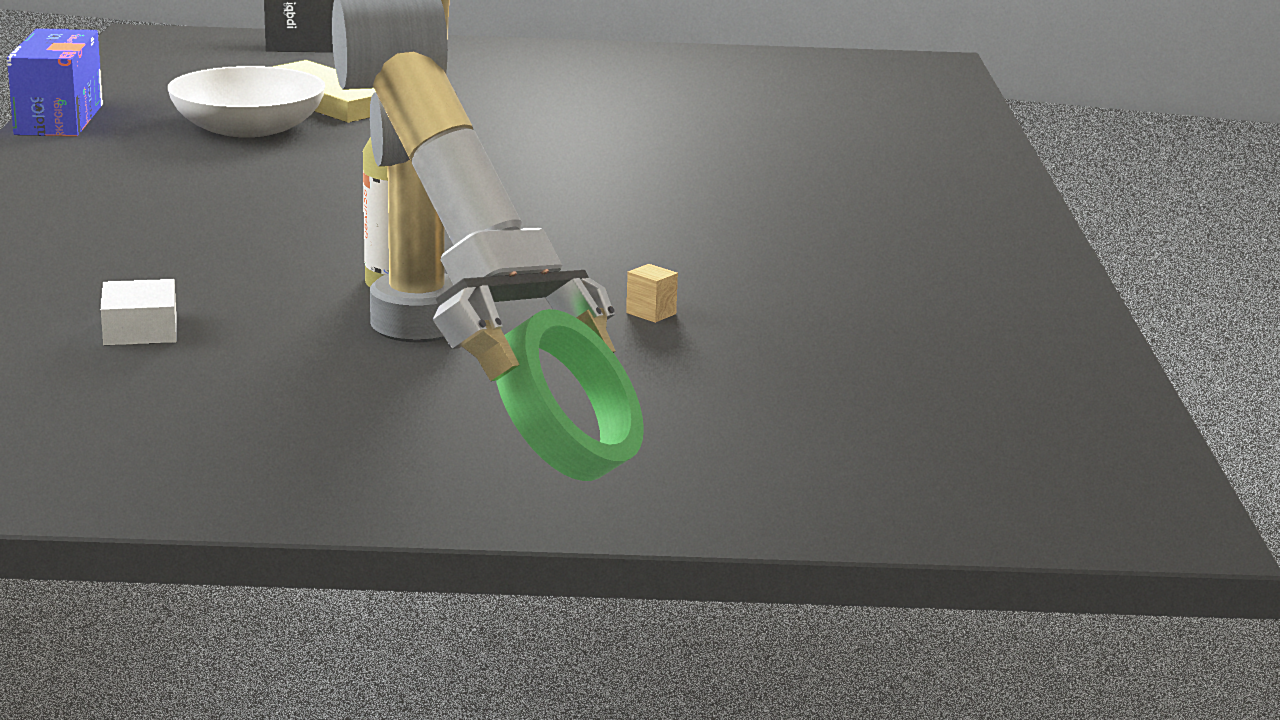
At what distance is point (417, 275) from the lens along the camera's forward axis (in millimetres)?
1546

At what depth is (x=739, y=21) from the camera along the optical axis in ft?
17.319

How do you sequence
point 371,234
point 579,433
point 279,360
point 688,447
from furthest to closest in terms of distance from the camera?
point 371,234 → point 279,360 → point 688,447 → point 579,433

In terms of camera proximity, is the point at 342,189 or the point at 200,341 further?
the point at 342,189

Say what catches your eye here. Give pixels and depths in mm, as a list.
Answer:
- box [55,82]: 1995 mm
- bowl [246,93]: 2111 mm

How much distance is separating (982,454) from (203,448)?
20.45 inches

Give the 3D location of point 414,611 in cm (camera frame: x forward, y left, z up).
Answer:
(271.1, 29.4, -32.8)

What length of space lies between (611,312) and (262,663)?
4.840ft

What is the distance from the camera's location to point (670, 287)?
1.611 metres

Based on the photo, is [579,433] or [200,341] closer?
[579,433]

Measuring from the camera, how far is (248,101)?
2.107 meters

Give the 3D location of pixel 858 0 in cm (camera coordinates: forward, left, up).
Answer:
(519.1, -54.5, 89.7)

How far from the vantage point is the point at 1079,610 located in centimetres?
126.1

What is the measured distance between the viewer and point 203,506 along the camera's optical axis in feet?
4.239

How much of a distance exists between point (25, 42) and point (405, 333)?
2.336 ft

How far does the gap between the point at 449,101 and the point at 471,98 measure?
1.010 m

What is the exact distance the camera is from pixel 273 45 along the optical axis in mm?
2344

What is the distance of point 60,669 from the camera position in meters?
2.549
